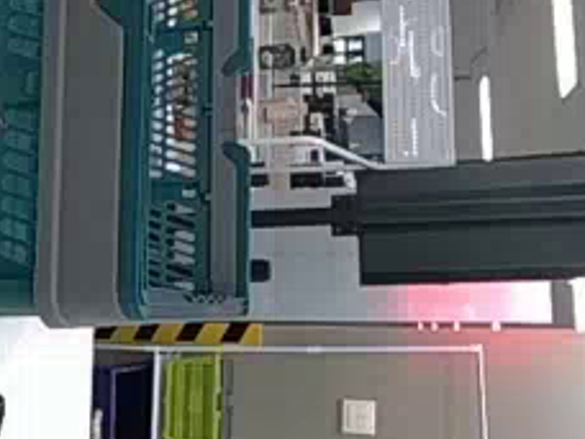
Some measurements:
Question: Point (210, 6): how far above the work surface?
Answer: About 0.197 meters

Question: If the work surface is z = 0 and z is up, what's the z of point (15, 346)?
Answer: About 0.000 meters

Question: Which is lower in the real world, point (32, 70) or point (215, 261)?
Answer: Point (32, 70)

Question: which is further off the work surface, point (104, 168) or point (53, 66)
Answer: Point (104, 168)

